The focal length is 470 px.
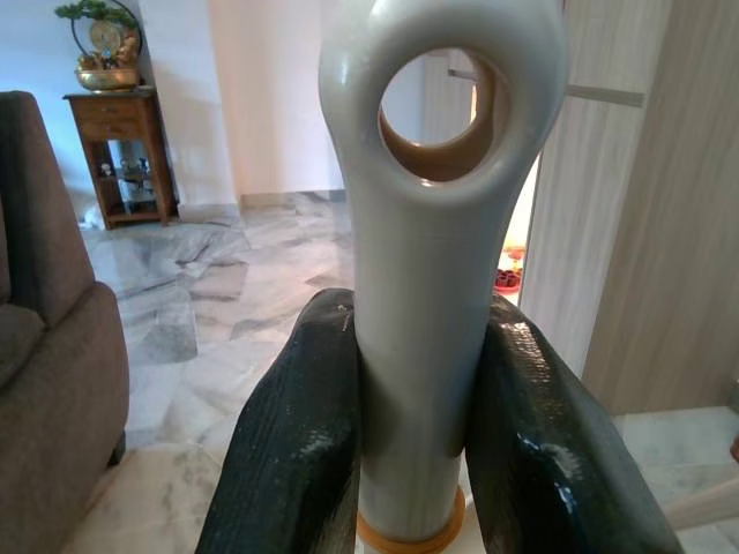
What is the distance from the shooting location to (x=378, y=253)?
0.207 ft

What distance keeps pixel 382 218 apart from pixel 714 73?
1.074 m

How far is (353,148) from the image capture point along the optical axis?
6.1 centimetres

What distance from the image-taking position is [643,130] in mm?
895

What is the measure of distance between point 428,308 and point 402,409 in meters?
0.019

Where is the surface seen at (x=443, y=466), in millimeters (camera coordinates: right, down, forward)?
(12, 34, 82)

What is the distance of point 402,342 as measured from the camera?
0.219 ft

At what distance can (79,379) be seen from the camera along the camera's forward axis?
85.2cm

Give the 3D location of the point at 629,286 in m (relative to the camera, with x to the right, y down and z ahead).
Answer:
(0.571, 0.030, 1.045)

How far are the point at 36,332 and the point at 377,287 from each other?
36.57 inches

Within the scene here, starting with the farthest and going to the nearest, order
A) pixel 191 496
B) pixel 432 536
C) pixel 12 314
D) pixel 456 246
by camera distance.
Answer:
pixel 191 496, pixel 12 314, pixel 432 536, pixel 456 246

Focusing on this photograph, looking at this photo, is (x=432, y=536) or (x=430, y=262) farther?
(x=432, y=536)

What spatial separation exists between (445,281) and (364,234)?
0.041 ft

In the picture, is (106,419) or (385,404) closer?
(385,404)

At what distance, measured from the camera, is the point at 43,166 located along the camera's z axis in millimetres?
843

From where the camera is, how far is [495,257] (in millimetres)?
66

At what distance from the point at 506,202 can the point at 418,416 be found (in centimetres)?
3.5

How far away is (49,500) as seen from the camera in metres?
0.798

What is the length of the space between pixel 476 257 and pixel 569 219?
4.035 ft

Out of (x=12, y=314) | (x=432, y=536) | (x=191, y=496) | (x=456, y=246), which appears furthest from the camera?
(x=191, y=496)

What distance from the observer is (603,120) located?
3.341 ft

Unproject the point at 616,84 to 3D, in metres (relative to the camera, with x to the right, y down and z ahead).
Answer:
(0.498, -0.389, 0.964)

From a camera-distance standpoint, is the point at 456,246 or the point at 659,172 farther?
the point at 659,172
